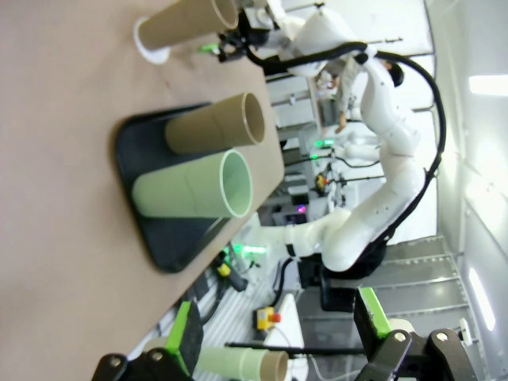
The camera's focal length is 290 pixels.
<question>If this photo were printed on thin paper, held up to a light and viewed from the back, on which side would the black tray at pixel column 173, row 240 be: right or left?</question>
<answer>right</answer>
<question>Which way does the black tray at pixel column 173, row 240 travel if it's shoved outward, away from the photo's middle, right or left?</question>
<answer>left</answer>
